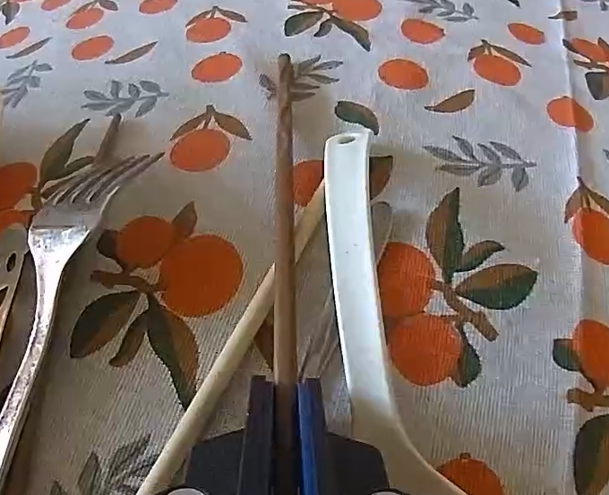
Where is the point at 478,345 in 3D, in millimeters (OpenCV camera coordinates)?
(46, 26, 140)

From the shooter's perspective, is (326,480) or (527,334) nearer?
(326,480)

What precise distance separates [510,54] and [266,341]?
0.562ft

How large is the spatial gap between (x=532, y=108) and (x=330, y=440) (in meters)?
0.16

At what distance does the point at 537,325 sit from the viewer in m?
0.14

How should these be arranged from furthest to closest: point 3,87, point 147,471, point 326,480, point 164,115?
1. point 3,87
2. point 164,115
3. point 147,471
4. point 326,480

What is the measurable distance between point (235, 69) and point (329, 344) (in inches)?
5.08

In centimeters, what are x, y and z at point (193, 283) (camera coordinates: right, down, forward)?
(-3.1, 1.0, 15.4)

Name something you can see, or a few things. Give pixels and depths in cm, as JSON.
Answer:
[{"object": "metal fork", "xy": [57, 236], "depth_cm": 14.3}, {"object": "brown chopstick", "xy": [283, 194], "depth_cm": 16.4}, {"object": "pale chopstick", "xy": [241, 349], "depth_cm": 13.9}, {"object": "white ceramic spoon", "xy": [349, 266], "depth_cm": 15.0}, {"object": "orange-print cloth", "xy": [600, 103], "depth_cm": 20.3}]

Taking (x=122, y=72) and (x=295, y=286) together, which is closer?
(x=295, y=286)

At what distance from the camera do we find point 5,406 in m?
0.13

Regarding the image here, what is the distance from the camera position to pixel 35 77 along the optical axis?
0.23m

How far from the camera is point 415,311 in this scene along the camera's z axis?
0.483ft

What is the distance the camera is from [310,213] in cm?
16.6

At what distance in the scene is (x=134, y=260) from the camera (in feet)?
0.52

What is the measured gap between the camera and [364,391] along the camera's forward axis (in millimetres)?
130

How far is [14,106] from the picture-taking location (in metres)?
0.21

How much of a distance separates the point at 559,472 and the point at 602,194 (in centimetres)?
10.0
